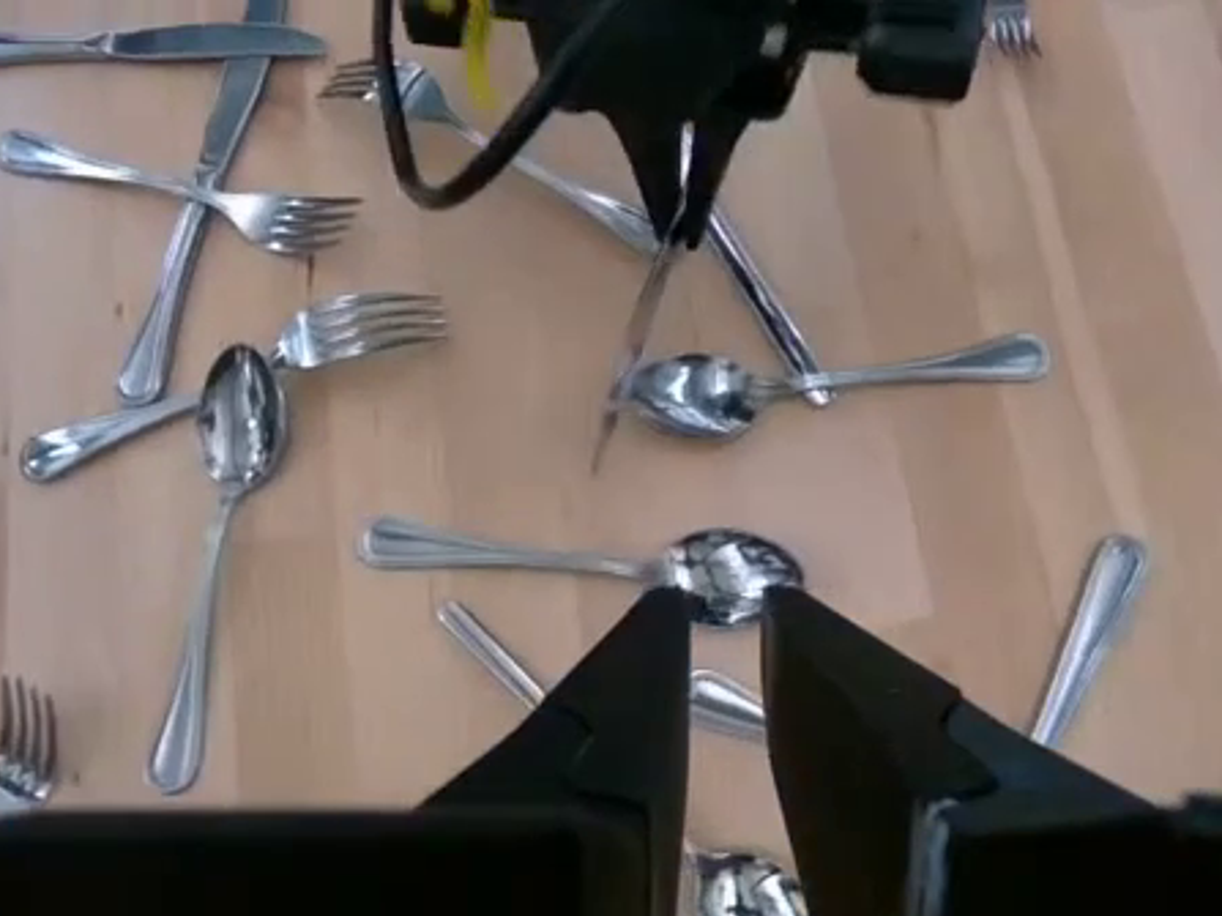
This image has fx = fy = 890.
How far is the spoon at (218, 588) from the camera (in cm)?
35.4
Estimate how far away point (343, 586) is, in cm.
36.4
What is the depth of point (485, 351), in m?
0.386
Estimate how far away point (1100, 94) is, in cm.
40.9
